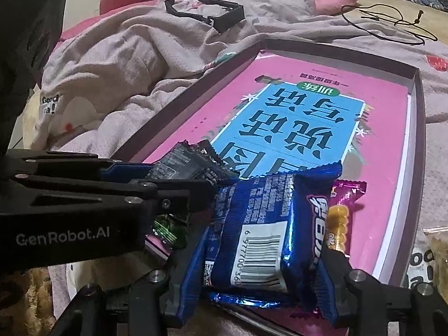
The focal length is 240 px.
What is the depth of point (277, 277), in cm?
7.9
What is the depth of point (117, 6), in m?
0.529
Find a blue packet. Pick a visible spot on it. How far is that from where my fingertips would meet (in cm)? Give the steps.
Where the fingertips would meet: pixel (260, 234), depth ≈ 12.9 cm
Blue packet: pixel (266, 232), depth ≈ 9.0 cm
Forward = object depth - fingertip depth = 9.0 - 12.9 = -3.9 cm
Right of the fingertips ≈ 0.2 cm
Down from the fingertips ≈ -1.2 cm
Distance = sqrt(forward^2 + right^2 + down^2) = sqrt((-3.9)^2 + 0.2^2 + (-1.2)^2) = 4.1 cm
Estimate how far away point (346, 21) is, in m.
0.426
